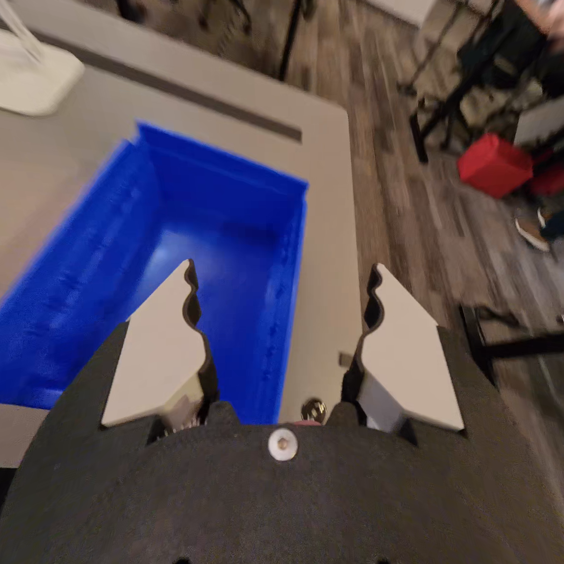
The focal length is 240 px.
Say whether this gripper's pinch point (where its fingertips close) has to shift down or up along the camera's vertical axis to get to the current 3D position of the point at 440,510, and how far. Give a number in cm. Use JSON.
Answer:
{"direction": "down", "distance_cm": 5.5}

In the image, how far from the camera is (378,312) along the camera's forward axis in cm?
9.4

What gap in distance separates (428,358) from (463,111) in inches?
151.34

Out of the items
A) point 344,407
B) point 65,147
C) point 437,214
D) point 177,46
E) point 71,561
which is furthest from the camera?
point 437,214

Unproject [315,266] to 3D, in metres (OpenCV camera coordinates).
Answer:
(0.054, -0.025, 0.384)

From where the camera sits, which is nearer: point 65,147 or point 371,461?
point 371,461

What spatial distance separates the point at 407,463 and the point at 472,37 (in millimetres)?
3053

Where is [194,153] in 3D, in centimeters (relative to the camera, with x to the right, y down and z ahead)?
(-10.7, -15.7, 29.1)

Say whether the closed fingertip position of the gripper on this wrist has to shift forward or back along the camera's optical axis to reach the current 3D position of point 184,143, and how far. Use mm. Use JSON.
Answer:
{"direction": "forward", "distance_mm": 129}

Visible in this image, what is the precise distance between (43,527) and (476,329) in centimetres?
172.7

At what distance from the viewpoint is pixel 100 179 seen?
0.742ft

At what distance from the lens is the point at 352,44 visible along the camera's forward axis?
101.33 inches

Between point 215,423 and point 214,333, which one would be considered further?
point 214,333

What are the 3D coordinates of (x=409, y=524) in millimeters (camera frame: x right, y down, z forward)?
(22, 41, 40)

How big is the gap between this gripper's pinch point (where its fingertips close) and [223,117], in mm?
457

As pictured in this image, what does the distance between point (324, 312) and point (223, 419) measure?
0.308 metres

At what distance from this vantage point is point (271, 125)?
19.70 inches

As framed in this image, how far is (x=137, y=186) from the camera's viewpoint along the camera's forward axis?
0.935 feet

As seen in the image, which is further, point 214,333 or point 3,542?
point 214,333

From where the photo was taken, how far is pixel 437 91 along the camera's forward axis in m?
2.719

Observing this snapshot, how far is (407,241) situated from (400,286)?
163.6 cm

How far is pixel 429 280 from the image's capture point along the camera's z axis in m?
1.440

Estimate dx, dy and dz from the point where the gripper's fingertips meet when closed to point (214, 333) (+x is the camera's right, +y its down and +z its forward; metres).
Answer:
(-0.086, 0.080, 0.144)

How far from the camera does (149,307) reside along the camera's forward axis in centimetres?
9.3

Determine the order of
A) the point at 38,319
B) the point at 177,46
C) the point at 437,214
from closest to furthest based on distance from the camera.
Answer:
1. the point at 38,319
2. the point at 177,46
3. the point at 437,214

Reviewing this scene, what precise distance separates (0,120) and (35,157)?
0.256 ft

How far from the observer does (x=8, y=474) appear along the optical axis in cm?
20.4
